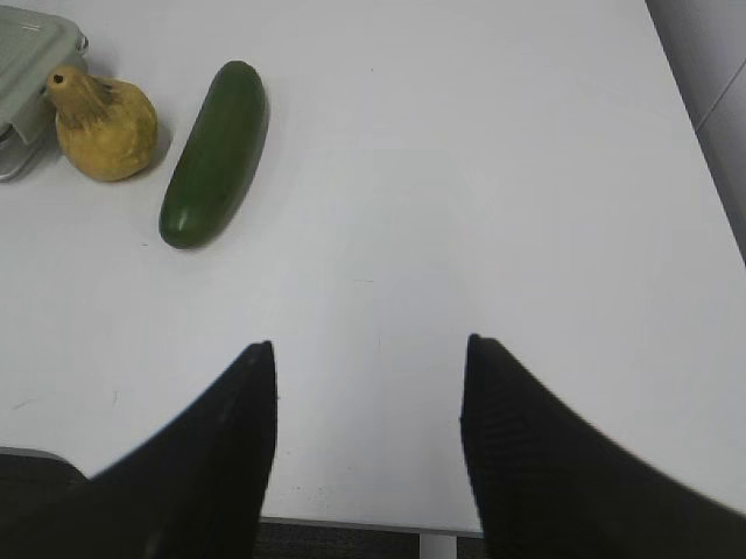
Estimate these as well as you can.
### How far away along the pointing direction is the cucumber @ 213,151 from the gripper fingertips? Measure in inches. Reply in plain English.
The cucumber @ 213,151 lies ahead of the gripper tips, along the gripper axis, by 12.0 in.

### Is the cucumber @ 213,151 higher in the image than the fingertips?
Yes.

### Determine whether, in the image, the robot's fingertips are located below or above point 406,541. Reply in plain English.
The robot's fingertips appear above point 406,541 in the image.

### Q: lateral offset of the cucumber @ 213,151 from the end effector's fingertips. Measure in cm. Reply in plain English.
In the left-right direction, the cucumber @ 213,151 is displaced from the claw by 10.5 cm left.

